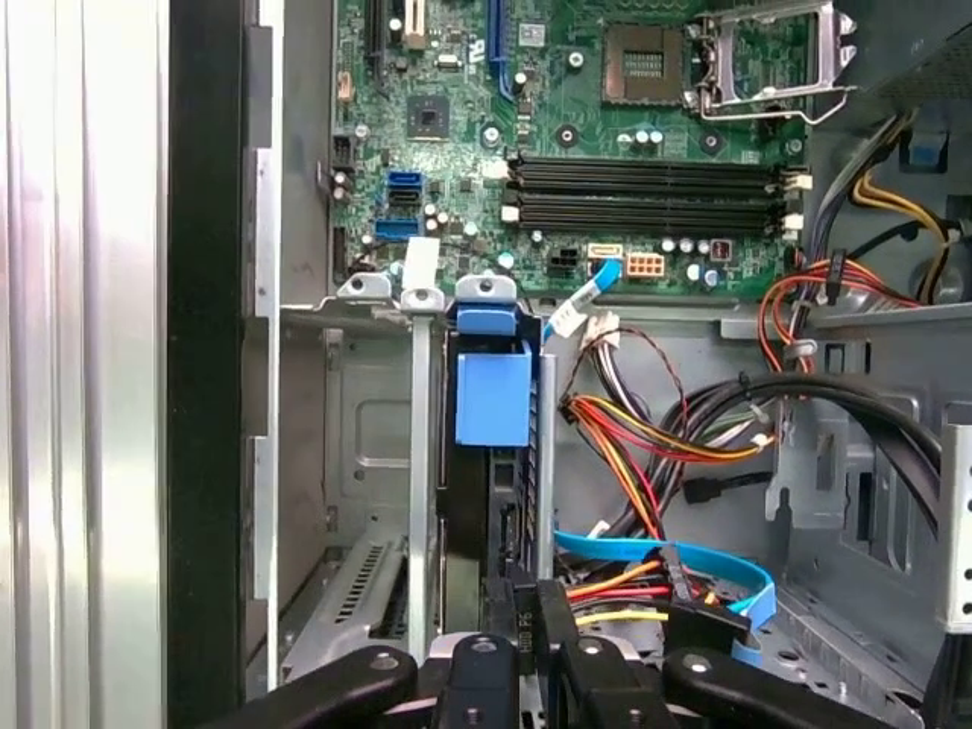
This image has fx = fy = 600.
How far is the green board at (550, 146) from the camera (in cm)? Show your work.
Real size ~ 23.1 cm
Opposite edges: (355, 144), (802, 150)
Size in pixels = sqrt((802 - 355)**2 + (150 - 144)**2) = 447 px
Distance = focal length * real size / size in pixels = 600 * 23.1 / 447 = 31.0 cm
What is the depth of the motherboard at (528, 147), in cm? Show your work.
Real size ~ 24.2 cm
Opposite edges: (333, 146), (804, 150)
Size in pixels = sqrt((804 - 333)**2 + (150 - 146)**2) = 471 px
Distance = focal length * real size / size in pixels = 600 * 24.2 / 471 = 30.8 cm
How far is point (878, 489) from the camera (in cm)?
31.7
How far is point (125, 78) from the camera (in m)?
0.318
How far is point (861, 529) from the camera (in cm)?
32.4
